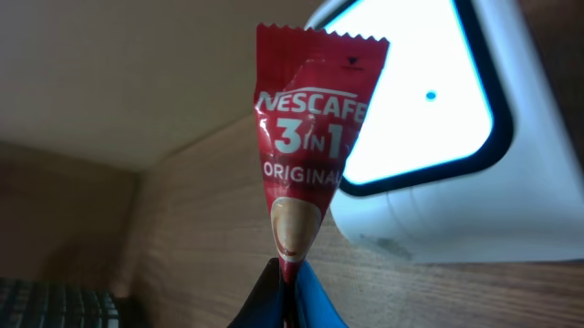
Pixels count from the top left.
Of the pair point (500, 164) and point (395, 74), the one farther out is point (395, 74).
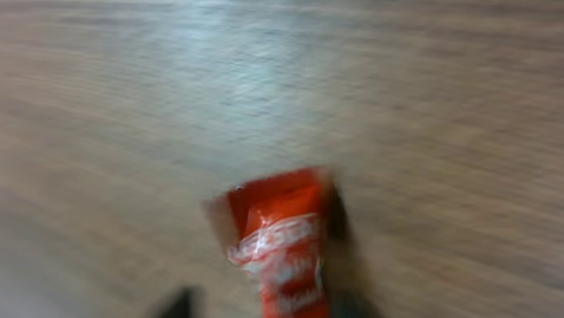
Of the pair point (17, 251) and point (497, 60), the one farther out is point (17, 251).
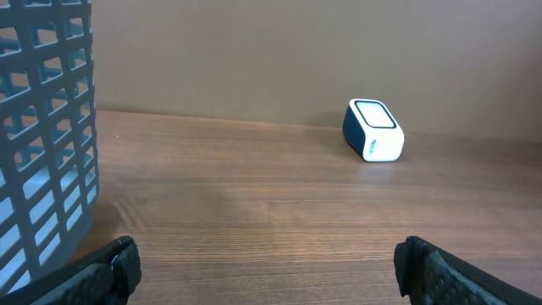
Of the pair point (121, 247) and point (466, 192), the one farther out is point (466, 192).
